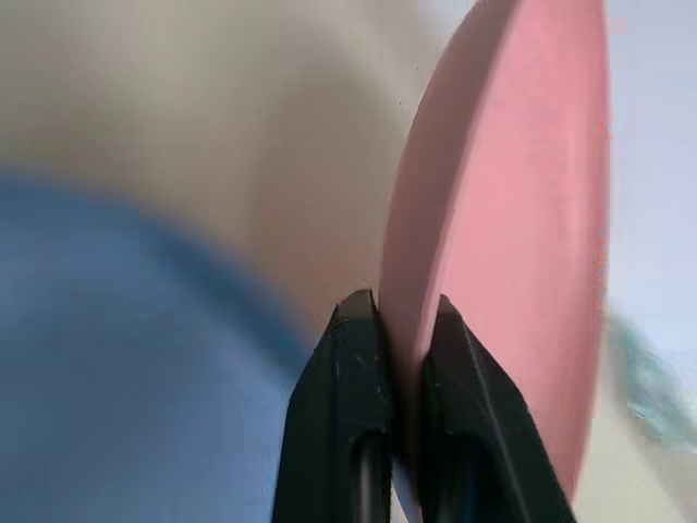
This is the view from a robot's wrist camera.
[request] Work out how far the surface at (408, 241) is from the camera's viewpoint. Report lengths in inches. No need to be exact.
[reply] I'd say 3 inches.
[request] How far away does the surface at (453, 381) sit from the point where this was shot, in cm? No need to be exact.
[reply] Depth: 6 centimeters.
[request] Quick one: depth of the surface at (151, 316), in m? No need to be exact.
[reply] That's 0.12 meters.
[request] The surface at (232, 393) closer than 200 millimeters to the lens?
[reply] yes
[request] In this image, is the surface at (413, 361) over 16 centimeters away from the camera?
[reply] no
